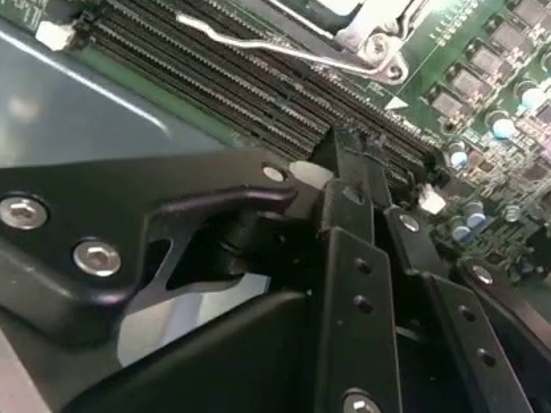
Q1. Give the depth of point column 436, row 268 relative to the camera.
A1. It's about 0.110 m away.

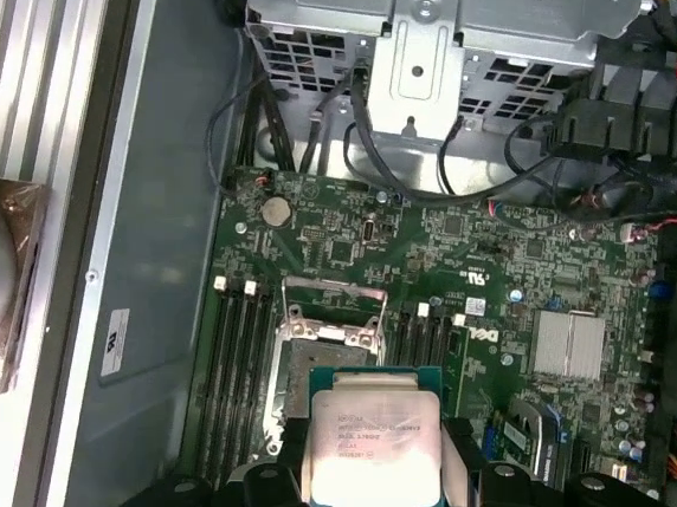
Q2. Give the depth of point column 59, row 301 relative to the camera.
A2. It's about 0.179 m away.

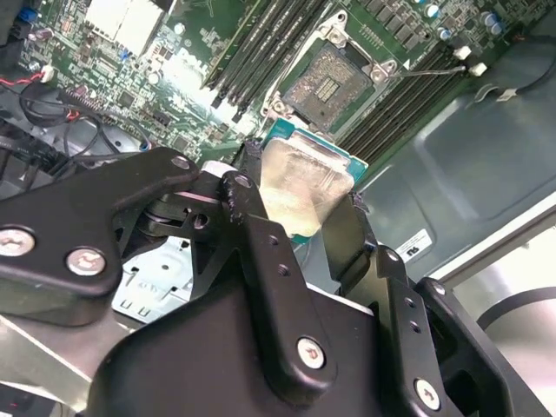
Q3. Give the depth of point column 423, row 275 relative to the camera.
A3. It's about 0.223 m away.

